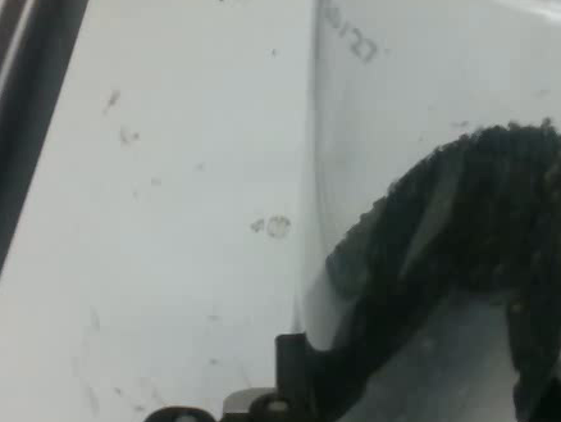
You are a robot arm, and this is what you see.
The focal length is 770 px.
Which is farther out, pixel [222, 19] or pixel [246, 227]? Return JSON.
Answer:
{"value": "pixel [222, 19]"}
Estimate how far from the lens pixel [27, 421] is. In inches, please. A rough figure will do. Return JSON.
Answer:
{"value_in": 14}
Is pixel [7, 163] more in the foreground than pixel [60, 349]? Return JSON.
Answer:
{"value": false}
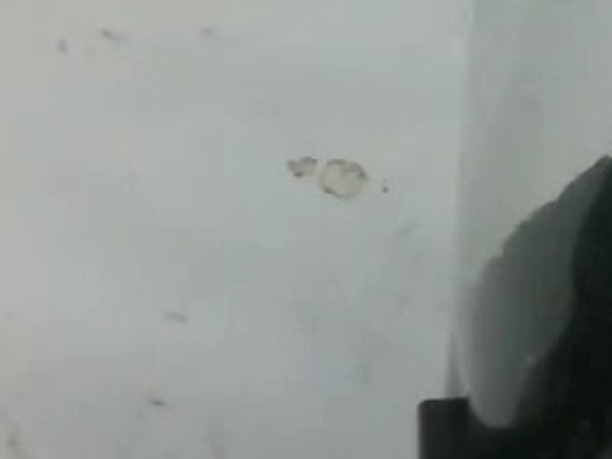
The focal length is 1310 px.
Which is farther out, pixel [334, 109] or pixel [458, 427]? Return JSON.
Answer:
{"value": "pixel [334, 109]"}
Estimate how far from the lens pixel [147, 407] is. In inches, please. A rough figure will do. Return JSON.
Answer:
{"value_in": 12}
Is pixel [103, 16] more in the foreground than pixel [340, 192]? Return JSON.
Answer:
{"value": false}
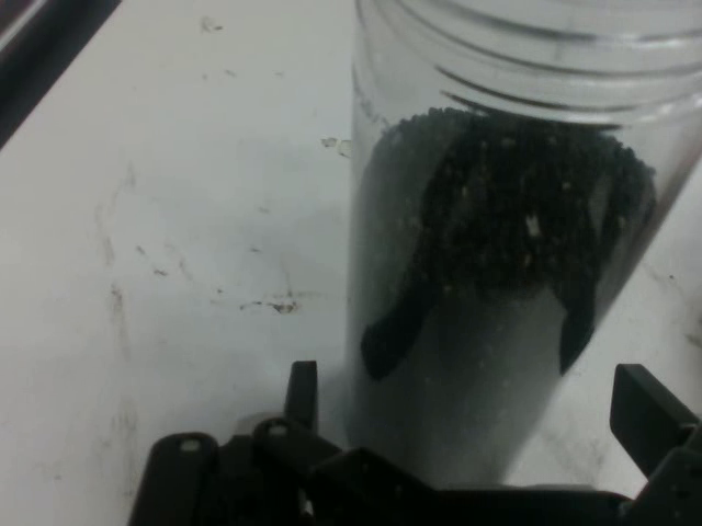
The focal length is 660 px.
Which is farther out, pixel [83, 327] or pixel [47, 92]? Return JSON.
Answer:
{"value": "pixel [47, 92]"}
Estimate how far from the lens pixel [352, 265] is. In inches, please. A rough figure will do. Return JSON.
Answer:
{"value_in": 11}
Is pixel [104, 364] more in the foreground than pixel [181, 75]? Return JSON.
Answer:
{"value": true}
